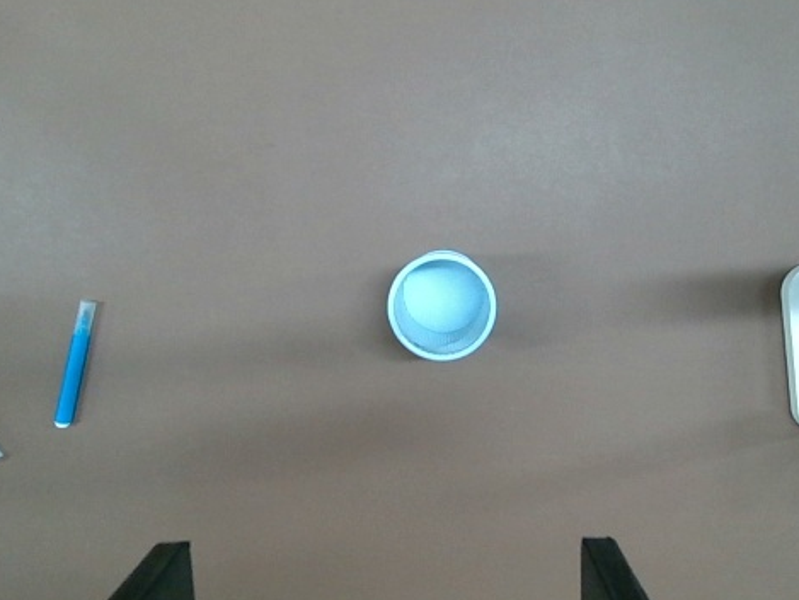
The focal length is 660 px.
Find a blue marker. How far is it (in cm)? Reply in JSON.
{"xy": [84, 321], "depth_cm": 65.0}
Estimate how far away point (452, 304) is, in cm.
63.4
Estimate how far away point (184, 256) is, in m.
0.644
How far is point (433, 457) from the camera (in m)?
0.666
